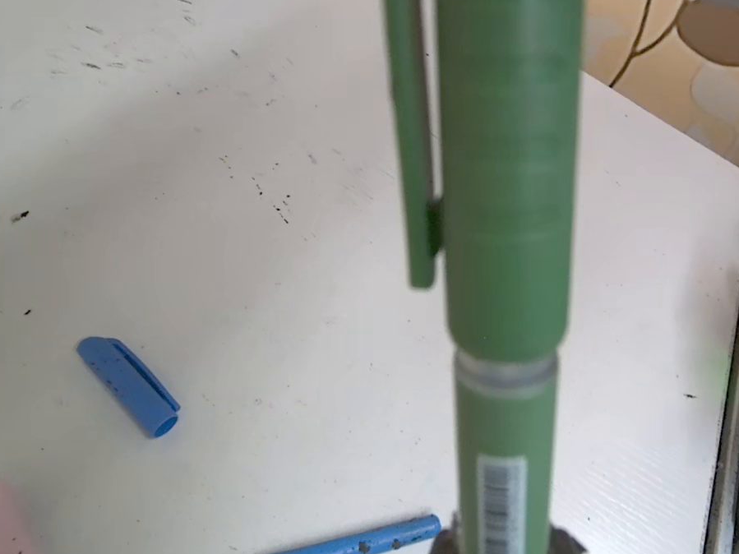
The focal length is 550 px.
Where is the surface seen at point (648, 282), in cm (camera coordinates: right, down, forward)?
(21.7, 0.5, 39.1)

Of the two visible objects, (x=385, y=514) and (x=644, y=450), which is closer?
(x=385, y=514)

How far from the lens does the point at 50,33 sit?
435 mm

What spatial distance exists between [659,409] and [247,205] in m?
0.296

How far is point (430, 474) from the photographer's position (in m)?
0.300

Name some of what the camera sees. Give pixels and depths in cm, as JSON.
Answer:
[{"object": "dark green pen", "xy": [506, 464], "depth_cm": 5.7}]

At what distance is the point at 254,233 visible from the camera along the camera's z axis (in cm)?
36.7

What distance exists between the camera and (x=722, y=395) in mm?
347

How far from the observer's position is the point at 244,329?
1.093ft

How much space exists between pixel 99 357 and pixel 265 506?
4.11 inches

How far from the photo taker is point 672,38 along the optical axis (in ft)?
1.691

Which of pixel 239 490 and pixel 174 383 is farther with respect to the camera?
pixel 174 383

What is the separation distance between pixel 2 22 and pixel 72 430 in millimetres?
286

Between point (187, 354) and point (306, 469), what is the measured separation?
0.280 feet

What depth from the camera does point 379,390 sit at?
0.322 metres

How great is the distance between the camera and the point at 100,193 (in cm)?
36.9

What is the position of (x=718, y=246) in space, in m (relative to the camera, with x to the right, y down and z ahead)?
(0.303, -0.024, 0.424)

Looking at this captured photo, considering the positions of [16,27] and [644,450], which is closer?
[644,450]
